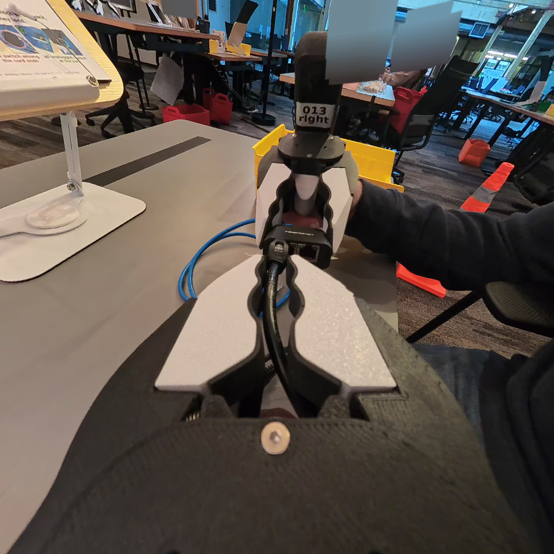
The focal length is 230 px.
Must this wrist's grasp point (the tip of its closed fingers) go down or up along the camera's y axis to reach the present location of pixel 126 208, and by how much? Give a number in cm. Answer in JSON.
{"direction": "up", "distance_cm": 10.9}

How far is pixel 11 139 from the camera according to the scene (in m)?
2.01

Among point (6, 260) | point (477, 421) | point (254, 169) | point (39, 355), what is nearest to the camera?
point (39, 355)

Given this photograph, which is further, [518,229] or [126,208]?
[126,208]

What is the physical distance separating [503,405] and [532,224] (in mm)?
233

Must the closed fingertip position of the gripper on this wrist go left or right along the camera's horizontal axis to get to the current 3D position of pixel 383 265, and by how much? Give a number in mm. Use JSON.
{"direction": "right", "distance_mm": 186}

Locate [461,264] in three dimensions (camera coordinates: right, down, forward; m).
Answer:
(0.269, -0.018, 0.340)

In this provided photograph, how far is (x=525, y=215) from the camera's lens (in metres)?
0.32

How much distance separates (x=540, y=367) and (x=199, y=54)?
358.5 cm

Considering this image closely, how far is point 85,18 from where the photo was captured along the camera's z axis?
5.229 ft

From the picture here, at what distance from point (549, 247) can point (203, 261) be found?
45.4 centimetres

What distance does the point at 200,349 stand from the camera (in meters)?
0.07

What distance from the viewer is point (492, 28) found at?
482.6 centimetres

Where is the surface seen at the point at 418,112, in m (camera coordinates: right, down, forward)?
(1.202, -1.401, 1.974)

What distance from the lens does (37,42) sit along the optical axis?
27.7 centimetres

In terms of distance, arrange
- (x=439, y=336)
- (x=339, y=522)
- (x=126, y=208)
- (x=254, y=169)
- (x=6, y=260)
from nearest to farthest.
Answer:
(x=339, y=522) < (x=6, y=260) < (x=126, y=208) < (x=254, y=169) < (x=439, y=336)

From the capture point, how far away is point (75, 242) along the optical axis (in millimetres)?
336

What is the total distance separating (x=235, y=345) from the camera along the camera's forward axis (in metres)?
0.07

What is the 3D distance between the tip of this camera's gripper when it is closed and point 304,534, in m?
0.12

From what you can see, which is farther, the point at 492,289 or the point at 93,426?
the point at 492,289

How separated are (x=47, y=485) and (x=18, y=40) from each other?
44.7cm

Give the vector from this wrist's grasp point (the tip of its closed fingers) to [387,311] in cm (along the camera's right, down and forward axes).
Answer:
(15.8, 6.0, 19.2)

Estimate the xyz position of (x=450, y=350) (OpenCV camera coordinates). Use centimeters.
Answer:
(27.2, 11.5, 36.3)

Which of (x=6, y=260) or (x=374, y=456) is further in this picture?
(x=6, y=260)

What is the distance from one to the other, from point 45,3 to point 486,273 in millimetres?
689

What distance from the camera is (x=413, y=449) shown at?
0.05 m

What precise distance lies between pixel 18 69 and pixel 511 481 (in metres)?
0.64
